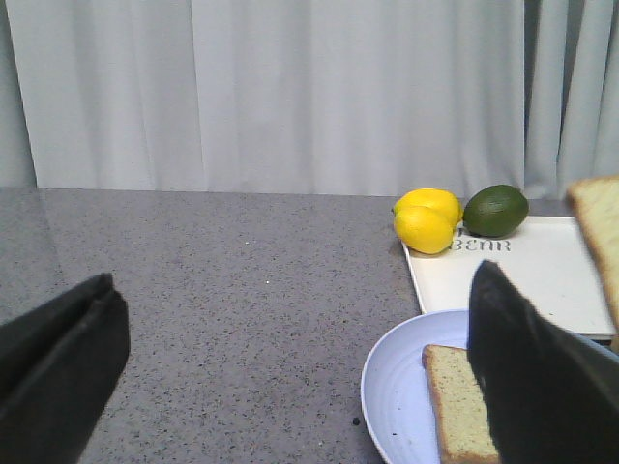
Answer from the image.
range to the spot at 224,375: 0.41m
measured distance the spot at 246,390 to the spot at 183,46: 0.51m
the spot at 462,111 depth value: 0.73m
